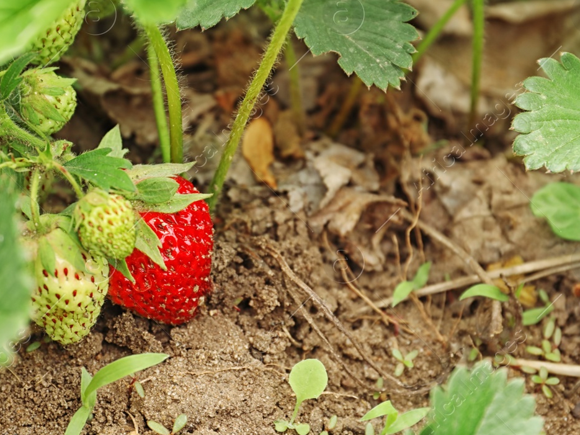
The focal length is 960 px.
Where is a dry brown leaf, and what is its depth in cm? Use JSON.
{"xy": [260, 149], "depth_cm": 29.5}
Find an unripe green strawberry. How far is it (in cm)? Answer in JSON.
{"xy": [66, 284], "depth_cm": 20.9}
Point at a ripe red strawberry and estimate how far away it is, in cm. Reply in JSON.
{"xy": [179, 264], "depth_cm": 22.8}
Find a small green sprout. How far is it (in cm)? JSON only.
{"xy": [103, 381], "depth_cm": 22.1}
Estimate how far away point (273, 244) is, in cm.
26.3
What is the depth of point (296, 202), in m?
0.280
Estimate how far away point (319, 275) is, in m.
0.265
